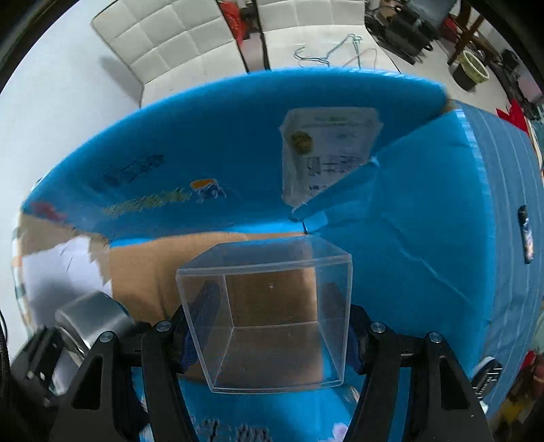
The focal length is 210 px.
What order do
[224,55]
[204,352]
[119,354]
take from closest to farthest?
[119,354] < [204,352] < [224,55]

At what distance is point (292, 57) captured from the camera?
40.3cm

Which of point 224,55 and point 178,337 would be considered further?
point 224,55

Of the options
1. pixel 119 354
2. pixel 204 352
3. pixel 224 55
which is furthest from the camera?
pixel 224 55

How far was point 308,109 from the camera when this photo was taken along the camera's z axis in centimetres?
8.2

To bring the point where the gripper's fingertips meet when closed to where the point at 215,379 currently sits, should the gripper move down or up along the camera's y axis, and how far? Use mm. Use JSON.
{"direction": "down", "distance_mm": 37}

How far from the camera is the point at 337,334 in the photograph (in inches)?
3.30

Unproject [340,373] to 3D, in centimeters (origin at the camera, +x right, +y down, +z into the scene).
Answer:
(3.3, 6.7, 7.7)

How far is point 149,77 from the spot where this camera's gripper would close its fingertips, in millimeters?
746

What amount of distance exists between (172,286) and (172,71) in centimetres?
66.8

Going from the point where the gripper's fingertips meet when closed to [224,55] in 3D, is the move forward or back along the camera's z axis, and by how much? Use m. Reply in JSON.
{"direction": "forward", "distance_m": 0.320}

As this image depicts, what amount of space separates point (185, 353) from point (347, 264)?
0.071 metres

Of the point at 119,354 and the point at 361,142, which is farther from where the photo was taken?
the point at 361,142

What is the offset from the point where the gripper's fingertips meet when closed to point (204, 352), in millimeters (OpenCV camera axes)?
(-31, 17, -51)

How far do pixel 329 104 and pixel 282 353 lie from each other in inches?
5.22

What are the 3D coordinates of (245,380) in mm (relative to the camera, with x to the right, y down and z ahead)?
(-12, 74, 84)

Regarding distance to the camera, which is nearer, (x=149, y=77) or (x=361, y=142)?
(x=361, y=142)

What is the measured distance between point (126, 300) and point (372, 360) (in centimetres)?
23.9

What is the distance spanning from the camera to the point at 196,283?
88 millimetres

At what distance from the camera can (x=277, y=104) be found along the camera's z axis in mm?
79

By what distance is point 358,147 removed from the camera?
10.3cm

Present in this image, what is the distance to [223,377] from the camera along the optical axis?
0.085m

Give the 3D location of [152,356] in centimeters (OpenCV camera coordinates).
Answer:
(-4.2, 4.4, 5.5)

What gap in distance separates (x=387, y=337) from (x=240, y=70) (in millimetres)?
622

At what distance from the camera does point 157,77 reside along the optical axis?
474 millimetres

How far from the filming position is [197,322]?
7.9 centimetres

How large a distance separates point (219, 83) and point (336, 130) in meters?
0.060
